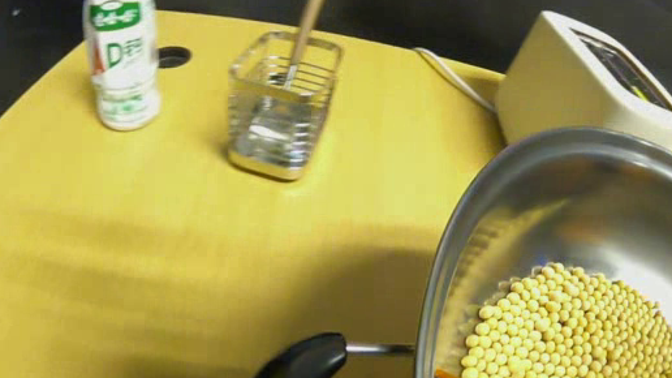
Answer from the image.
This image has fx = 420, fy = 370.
> How far does the table at (x=67, y=236) lie from the point of view of this shot? No need to be exact. Tell me briefly.
275mm from the camera.
> How far does pixel (x=124, y=85) lie from the point of view of this shot? No need to be exact. Tell me briefly.
330mm from the camera.
> How far does pixel (x=638, y=206) lie from the point of view of this shot? No need to be exact. Tell me briefly.
191mm from the camera.
> How far does pixel (x=70, y=103) lie from the point of view of this shot? No need to be exact. Tell me briefly.
378mm from the camera.
> How far does pixel (x=509, y=280) lie from the point of view of this shot? No need to be exact. Tell me briefly.
187mm from the camera.
